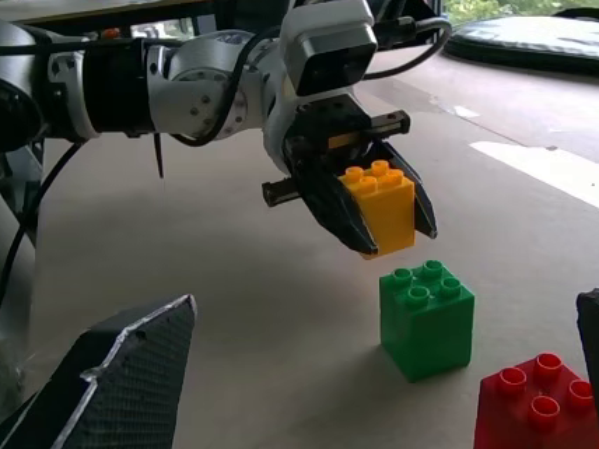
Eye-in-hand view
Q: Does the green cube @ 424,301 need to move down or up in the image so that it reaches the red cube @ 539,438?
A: Down.
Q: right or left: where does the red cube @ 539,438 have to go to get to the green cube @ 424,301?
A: Left.
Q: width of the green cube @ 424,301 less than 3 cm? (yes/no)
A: No.
